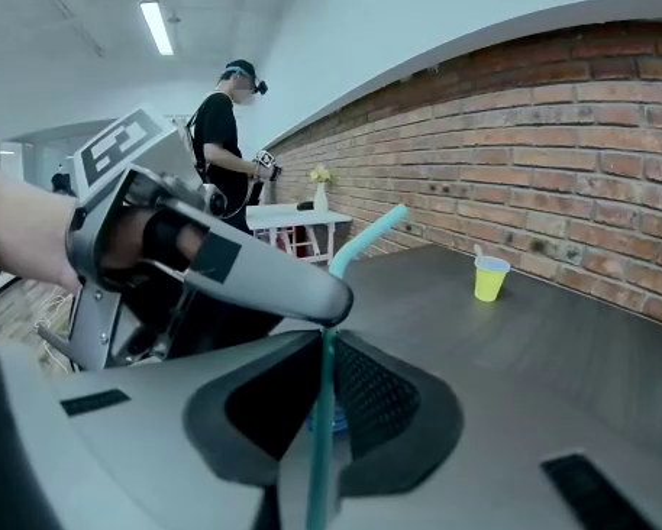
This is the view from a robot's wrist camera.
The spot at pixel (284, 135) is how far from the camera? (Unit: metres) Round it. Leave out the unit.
2.05
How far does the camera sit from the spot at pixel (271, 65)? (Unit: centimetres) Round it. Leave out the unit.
212
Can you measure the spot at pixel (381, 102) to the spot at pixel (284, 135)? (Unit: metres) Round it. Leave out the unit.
1.51
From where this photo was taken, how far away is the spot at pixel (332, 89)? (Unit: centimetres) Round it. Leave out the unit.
101
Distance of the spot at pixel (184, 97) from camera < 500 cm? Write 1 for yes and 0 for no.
1
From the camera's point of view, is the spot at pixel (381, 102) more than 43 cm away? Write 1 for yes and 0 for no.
1
